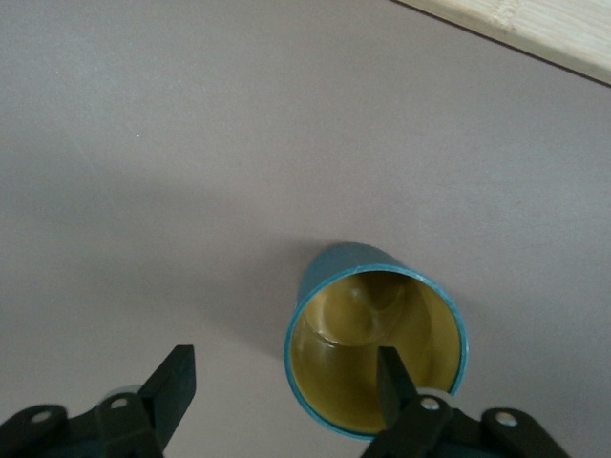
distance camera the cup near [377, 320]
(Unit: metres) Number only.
0.261
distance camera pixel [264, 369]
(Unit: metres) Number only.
0.267
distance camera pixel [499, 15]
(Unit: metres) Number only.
0.226
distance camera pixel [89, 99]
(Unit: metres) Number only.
0.250
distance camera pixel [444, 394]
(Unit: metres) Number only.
0.125
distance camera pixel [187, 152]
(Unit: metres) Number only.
0.253
